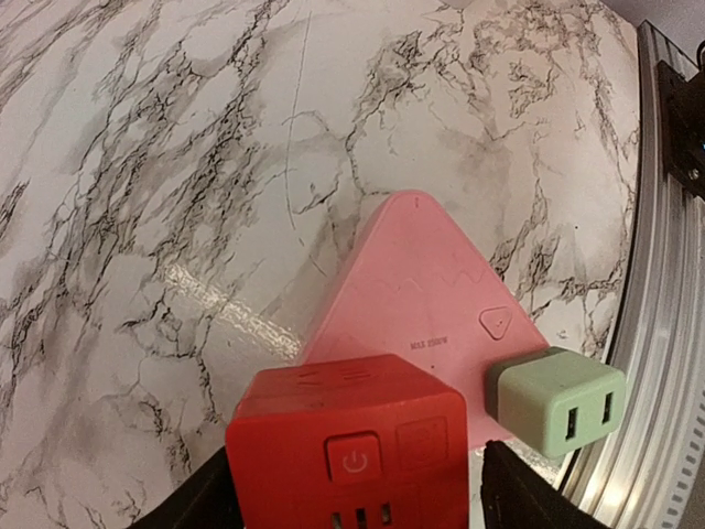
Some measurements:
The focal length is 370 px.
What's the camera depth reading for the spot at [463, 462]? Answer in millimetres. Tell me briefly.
The camera is 80 mm from the spot at [463, 462].
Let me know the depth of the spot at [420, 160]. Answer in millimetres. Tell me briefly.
Looks like 213 mm.
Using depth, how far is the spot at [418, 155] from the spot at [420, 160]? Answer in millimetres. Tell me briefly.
About 3 mm, straight-line.
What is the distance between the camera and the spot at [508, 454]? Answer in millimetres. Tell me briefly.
The depth is 81 mm.
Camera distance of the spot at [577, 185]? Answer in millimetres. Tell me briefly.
Approximately 228 mm.
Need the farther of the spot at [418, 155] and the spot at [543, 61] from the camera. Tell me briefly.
My answer is the spot at [543, 61].
